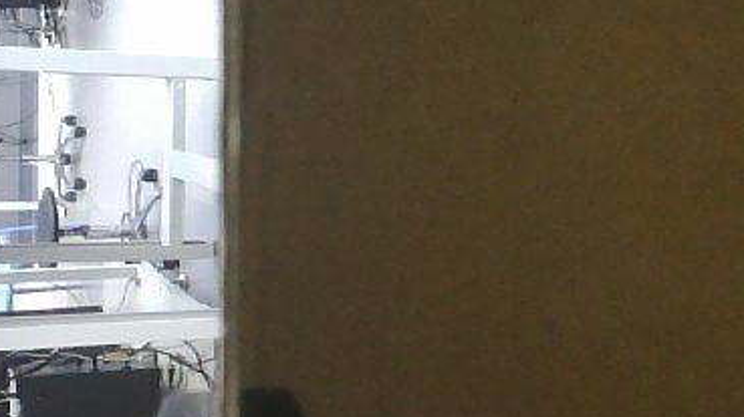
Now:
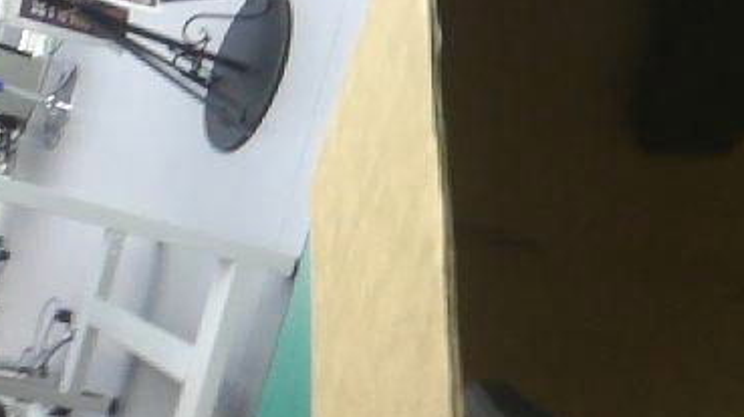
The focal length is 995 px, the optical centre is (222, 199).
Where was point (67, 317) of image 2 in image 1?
[153, 176]
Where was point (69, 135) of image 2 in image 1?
[112, 0]
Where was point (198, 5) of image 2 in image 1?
out of view
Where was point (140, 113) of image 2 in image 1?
out of view
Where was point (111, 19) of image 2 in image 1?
out of view
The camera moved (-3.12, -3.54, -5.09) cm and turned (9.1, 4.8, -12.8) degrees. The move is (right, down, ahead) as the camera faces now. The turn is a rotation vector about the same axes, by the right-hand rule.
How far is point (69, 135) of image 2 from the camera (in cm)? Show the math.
Match in image 1: (112, 0)
Lens distortion: small
Corrected for the turn = (112, 0) rotated by (-9.1, -4.8, 12.8) degrees = (60, 130)
Disparity in x = 60 - 69 = -9 px, too small to triangulate
Depth ≈ 447.6 cm
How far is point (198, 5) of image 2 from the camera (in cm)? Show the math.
Match in image 1: out of view, so can't triangulate
Depth ≈ 322.5 cm
